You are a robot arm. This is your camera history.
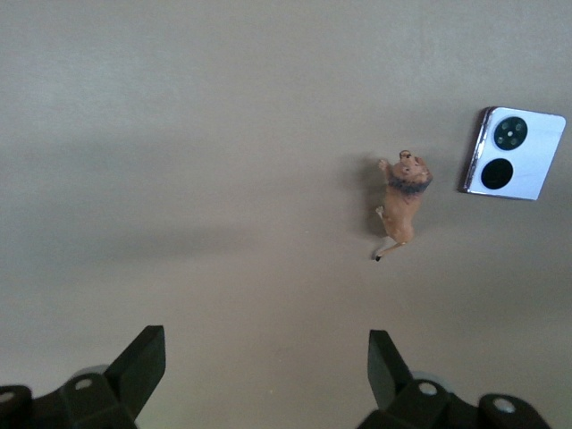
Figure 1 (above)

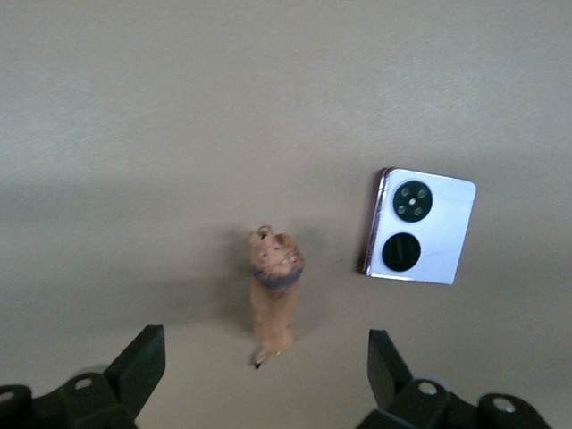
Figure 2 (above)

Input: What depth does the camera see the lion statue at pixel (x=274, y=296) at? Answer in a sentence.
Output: Judging by eye, the lion statue at pixel (x=274, y=296) is 8.3 inches from the camera.
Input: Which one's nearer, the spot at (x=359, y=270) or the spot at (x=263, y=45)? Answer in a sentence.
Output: For the spot at (x=359, y=270) versus the spot at (x=263, y=45), closer to the camera is the spot at (x=263, y=45).
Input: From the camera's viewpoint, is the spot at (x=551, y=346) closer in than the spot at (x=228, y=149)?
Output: no
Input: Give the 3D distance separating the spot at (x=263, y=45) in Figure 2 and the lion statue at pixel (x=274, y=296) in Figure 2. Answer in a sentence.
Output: The lion statue at pixel (x=274, y=296) in Figure 2 lies at a distance from the spot at (x=263, y=45) in Figure 2 of about 6.7 inches.
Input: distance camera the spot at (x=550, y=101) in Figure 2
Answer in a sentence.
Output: Judging by eye, the spot at (x=550, y=101) in Figure 2 is 10.6 inches from the camera.
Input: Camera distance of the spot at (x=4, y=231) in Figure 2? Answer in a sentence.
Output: The camera is separated from the spot at (x=4, y=231) in Figure 2 by 9.5 inches.
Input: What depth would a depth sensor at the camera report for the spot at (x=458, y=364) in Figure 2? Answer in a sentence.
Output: From where the picture was taken, the spot at (x=458, y=364) in Figure 2 is about 12.0 inches away.
